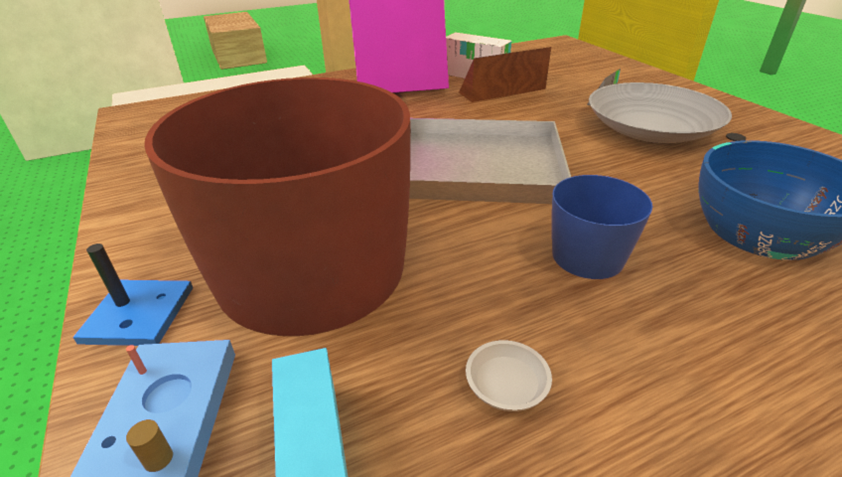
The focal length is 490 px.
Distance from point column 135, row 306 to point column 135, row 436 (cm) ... 16.5
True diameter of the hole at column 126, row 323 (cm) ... 1.0
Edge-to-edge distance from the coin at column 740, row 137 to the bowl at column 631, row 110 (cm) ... 2.5
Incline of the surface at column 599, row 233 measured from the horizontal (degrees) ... 84
